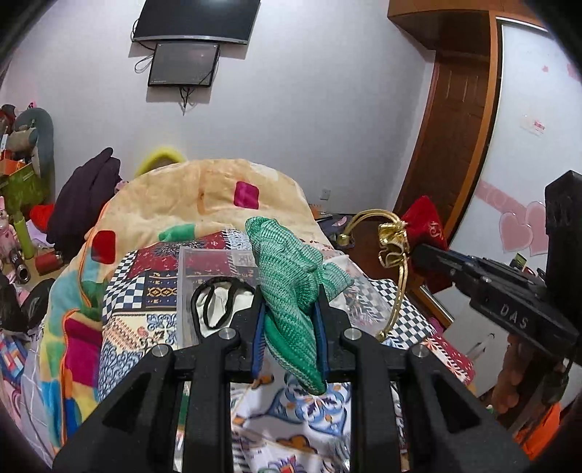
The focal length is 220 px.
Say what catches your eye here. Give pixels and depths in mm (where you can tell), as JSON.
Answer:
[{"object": "clear plastic bin", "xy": [218, 262]}, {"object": "black strap", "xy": [218, 302], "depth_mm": 261}, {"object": "beige blanket", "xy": [203, 196], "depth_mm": 621}, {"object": "green knitted cloth", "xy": [289, 276], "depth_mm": 100}, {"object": "bed", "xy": [138, 291], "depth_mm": 267}, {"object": "pouch", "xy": [423, 225], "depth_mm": 152}]

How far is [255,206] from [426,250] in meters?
0.597

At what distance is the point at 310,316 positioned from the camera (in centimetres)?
10.0

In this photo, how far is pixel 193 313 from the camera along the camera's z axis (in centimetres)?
23.7

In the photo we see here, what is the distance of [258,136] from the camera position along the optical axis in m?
1.395

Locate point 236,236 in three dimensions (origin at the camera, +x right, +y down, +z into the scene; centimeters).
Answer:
(-12.4, 0.4, 49.7)

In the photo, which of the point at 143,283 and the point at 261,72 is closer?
the point at 143,283

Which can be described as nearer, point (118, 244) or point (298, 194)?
point (118, 244)

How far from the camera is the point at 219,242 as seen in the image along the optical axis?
1.491ft

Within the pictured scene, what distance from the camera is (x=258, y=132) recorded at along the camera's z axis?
4.520 feet

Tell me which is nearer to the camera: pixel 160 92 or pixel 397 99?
pixel 160 92

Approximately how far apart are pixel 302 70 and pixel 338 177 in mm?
942

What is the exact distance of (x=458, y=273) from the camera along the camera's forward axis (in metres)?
0.117

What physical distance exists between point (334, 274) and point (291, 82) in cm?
153.0

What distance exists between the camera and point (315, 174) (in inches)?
68.27

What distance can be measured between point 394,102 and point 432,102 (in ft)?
1.502

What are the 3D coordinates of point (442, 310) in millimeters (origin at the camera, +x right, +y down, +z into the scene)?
(933, 468, 1094)

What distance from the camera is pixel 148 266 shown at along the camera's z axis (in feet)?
1.075
